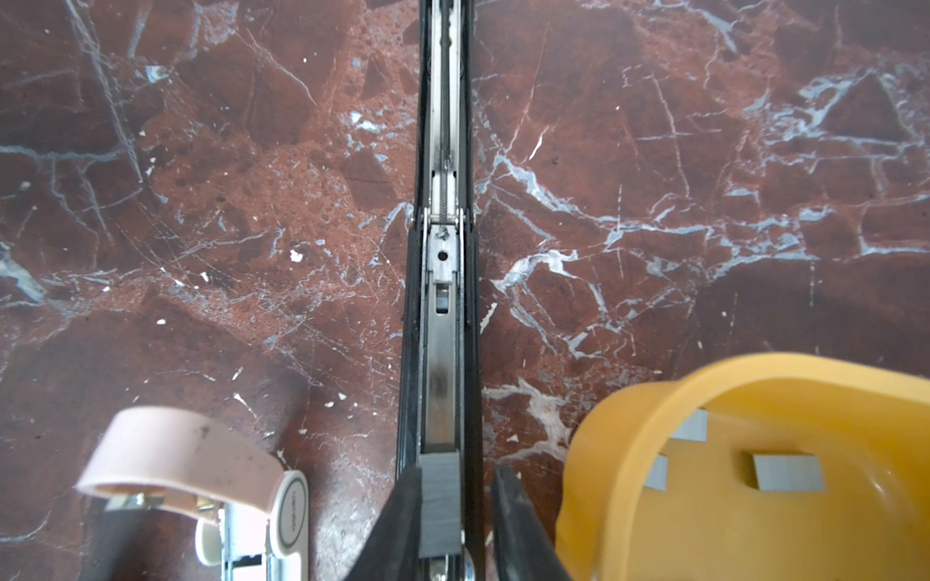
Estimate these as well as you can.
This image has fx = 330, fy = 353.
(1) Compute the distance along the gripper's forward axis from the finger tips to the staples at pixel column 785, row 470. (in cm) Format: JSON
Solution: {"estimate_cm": 2.5}
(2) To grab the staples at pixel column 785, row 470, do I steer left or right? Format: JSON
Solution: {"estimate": "right"}
